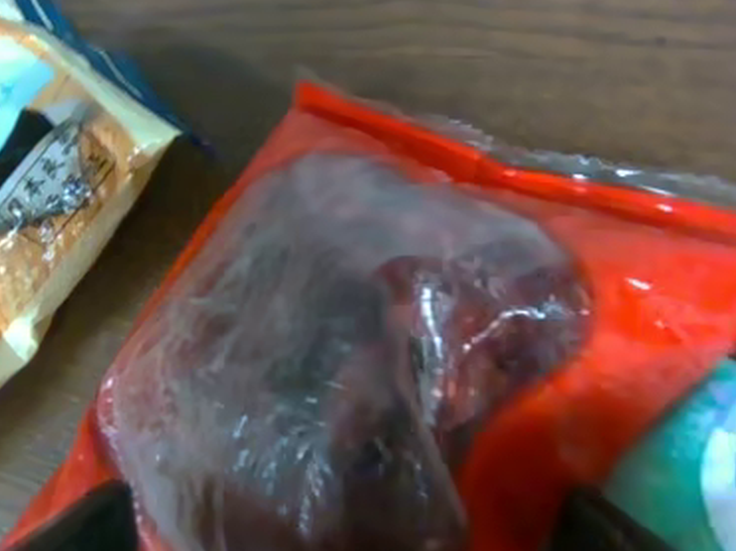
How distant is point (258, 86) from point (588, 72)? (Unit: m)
approximately 0.086 m

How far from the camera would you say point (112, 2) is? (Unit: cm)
approximately 21.4 cm

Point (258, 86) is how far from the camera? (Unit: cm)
approximately 17.8 cm

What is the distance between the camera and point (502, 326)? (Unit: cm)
approximately 9.0 cm

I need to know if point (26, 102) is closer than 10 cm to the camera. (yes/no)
no

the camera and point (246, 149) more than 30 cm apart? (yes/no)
no

